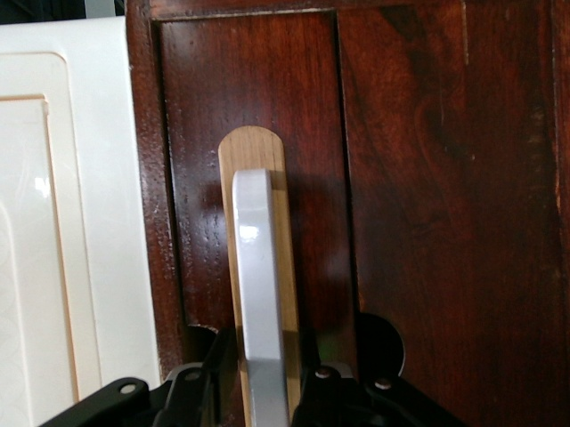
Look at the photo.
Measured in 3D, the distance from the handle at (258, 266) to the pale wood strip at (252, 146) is 56 millimetres.
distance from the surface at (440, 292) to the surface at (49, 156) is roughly 190 millimetres
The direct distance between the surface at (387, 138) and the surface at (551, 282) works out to 103 millimetres.
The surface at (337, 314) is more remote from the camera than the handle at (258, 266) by 34 millimetres.
